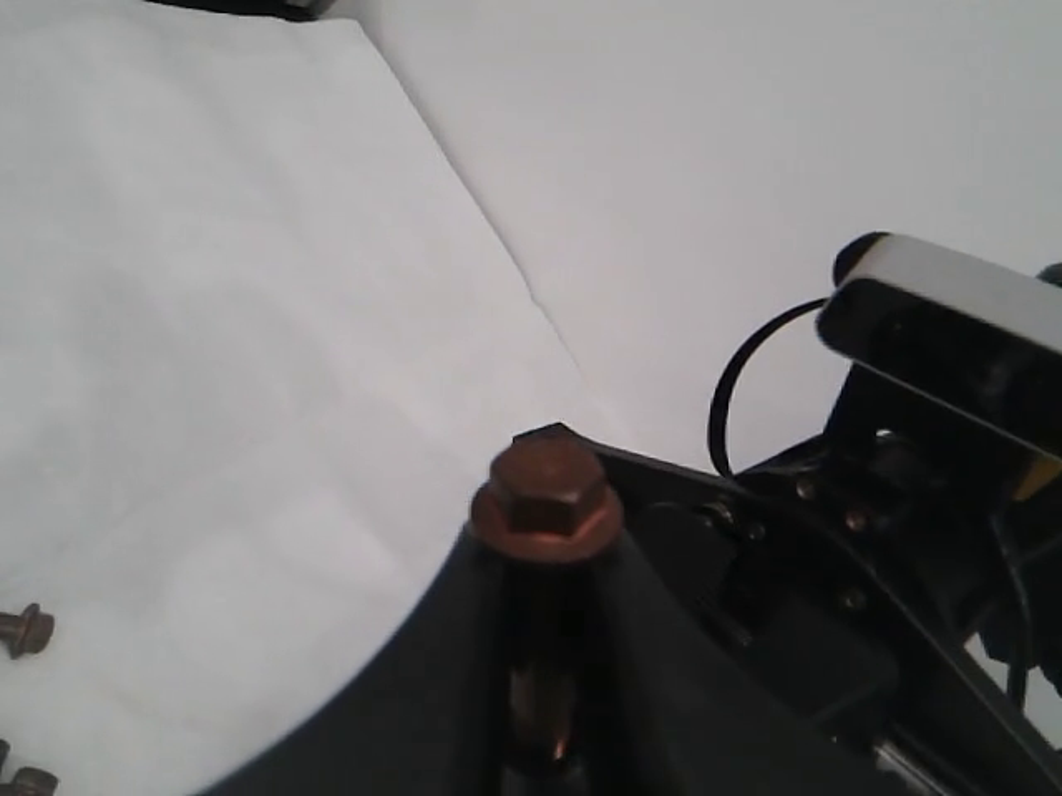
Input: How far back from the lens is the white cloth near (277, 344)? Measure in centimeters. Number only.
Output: 49.1
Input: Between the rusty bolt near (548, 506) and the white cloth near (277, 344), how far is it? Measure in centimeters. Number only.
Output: 42.2
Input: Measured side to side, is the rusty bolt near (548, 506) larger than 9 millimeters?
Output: yes
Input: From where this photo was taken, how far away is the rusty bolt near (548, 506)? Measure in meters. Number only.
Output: 0.100
